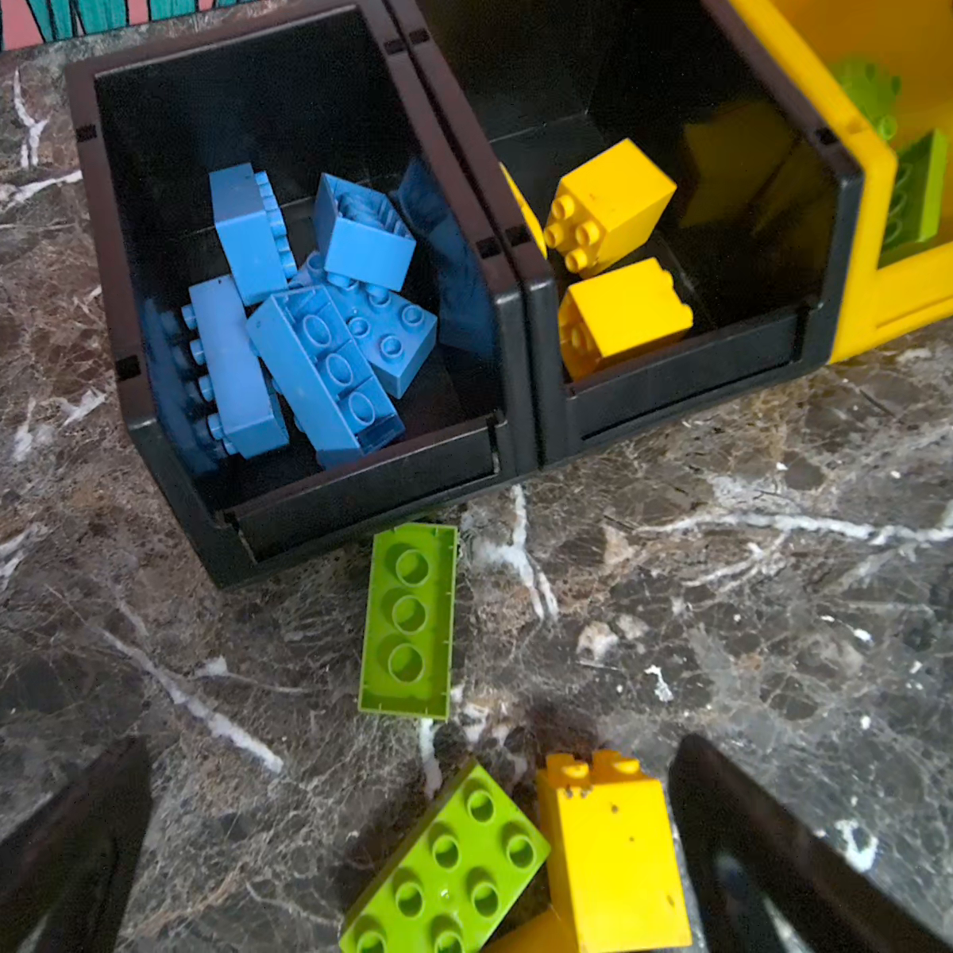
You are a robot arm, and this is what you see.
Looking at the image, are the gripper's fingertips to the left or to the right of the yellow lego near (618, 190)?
left
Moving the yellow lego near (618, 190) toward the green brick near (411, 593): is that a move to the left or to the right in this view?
left
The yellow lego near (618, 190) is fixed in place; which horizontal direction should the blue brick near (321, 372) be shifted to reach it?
right
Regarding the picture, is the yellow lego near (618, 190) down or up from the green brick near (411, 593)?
up
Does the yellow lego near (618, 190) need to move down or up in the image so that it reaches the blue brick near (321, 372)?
down
